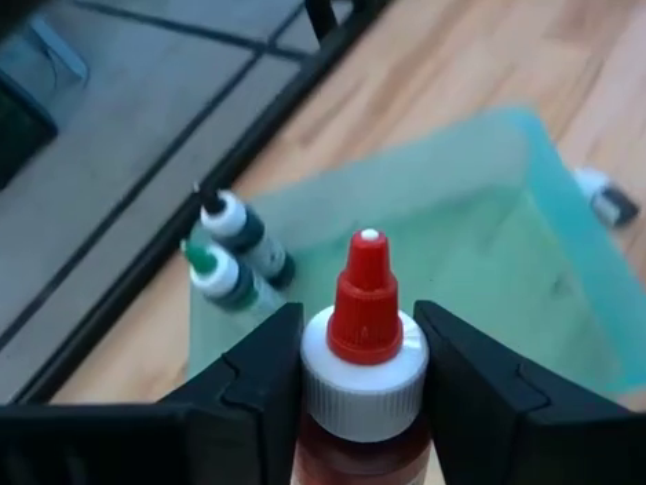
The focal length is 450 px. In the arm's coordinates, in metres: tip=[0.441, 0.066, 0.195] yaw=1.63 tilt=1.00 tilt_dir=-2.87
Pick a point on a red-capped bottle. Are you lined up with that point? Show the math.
Red-capped bottle: at (362, 325)
Spot straight below the gripper: (363, 324)
Offset right in the image ~ 0.005 m
Offset up in the image ~ -0.011 m
Image right, in the arm's axes = (cos(yaw), sin(yaw)) = (cos(1.63), sin(1.63)) = (-0.059, 0.998)
Image up, in the arm's axes = (-sin(yaw), cos(yaw)) = (-0.998, -0.059)
Move = offset right * image right + offset up * image up = 0.005 * (-0.059, 0.998) + (-0.011) * (-0.998, -0.059) = (0.011, 0.006) m
Target = tip + move = (0.441, 0.066) + (0.011, 0.006) = (0.452, 0.072) m
Distance to move = sqrt(0.011**2 + 0.006**2) = 0.013 m
Lined up (within 0.02 m)? 0.013 < 0.02, so yes
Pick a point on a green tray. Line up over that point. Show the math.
Green tray: at (484, 256)
Spot straight below the gripper: (363, 324)
Offset right in the image ~ 0.049 m
Offset up in the image ~ 0.130 m
Image right, in the arm's axes = (cos(yaw), sin(yaw)) = (cos(1.63), sin(1.63)) = (-0.059, 0.998)
Image up, in the arm's axes = (-sin(yaw), cos(yaw)) = (-0.998, -0.059)
Move = offset right * image right + offset up * image up = 0.049 * (-0.059, 0.998) + 0.130 * (-0.998, -0.059) = (-0.133, 0.041) m
Target = tip + move = (0.441, 0.066) + (-0.133, 0.041) = (0.308, 0.107) m
Distance to move = sqrt((-0.133)**2 + 0.041**2) = 0.139 m
Lined up before moving (within 0.02 m)? 0.139 >= 0.02, so no
